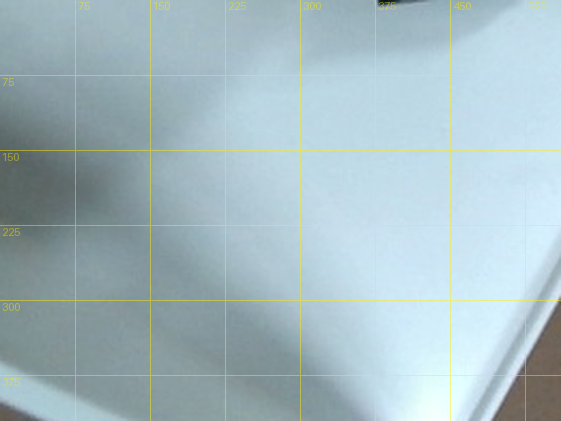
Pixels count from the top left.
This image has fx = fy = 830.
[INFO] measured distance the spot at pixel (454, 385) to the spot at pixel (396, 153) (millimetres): 44
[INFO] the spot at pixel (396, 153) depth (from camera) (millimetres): 161
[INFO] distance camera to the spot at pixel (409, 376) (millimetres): 156
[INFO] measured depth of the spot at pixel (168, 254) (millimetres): 175
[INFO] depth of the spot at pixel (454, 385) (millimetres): 153
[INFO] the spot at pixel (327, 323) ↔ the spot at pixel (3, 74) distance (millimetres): 88
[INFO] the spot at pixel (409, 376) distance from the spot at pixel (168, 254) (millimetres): 54
